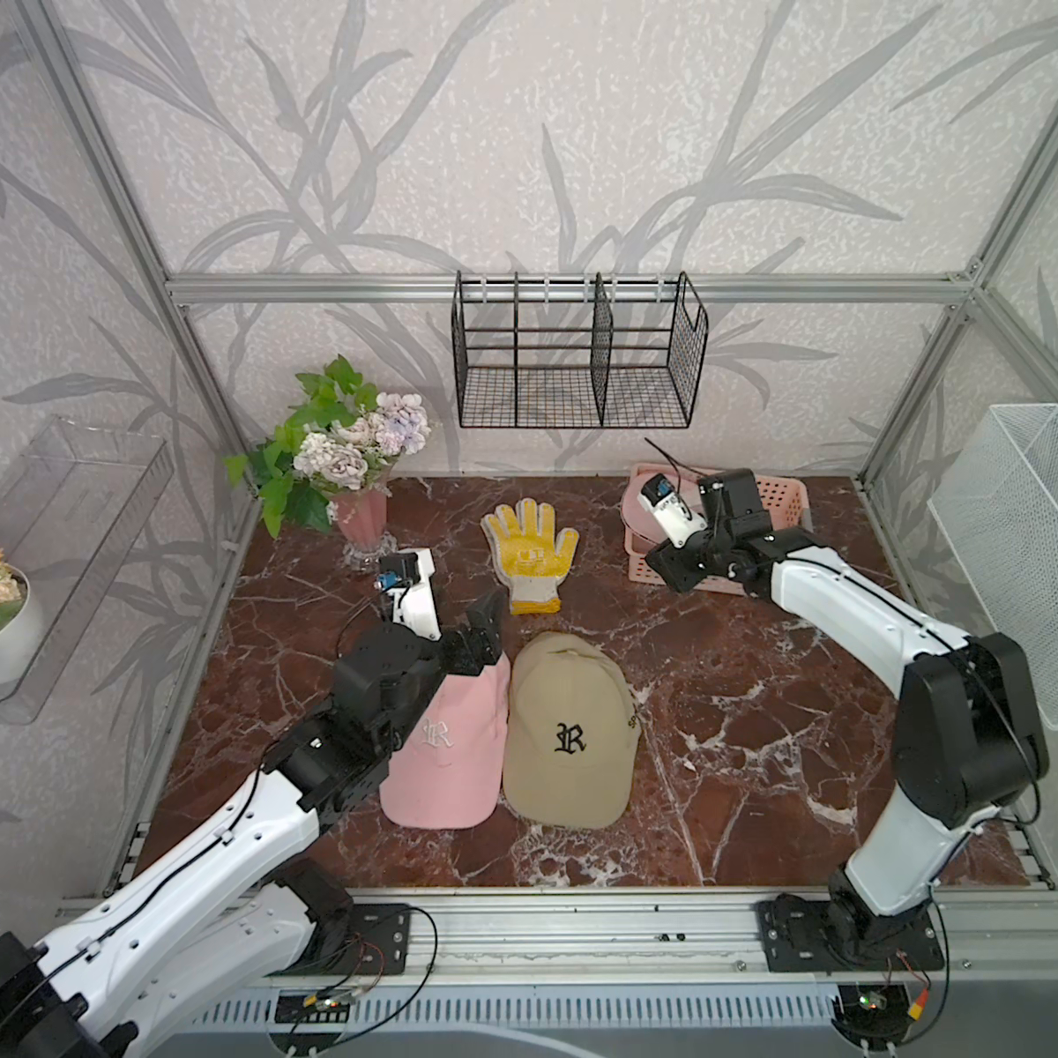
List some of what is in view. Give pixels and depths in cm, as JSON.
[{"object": "pink glass vase", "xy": [369, 546], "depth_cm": 107.1}, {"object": "green and lilac flower bouquet", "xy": [336, 451], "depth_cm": 84.3}]
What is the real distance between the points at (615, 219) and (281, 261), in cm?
48.7
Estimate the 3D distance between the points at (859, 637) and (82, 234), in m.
1.001
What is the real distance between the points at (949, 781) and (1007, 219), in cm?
80.5
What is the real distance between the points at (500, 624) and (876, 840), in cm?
41.4
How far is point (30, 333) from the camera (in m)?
0.733
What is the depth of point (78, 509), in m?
0.765
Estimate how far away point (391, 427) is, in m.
0.902
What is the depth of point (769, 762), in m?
0.890
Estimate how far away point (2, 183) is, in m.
0.694
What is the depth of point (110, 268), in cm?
86.9
